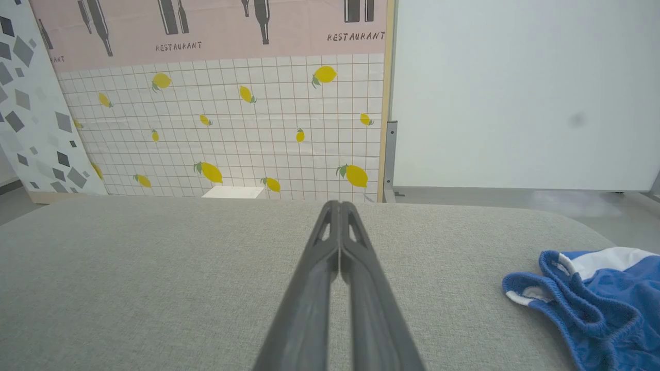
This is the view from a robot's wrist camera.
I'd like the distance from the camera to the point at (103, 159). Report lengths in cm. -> Close to 109.3 centimetres.
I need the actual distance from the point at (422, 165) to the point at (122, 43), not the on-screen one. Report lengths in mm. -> I'd say 1188 millimetres.
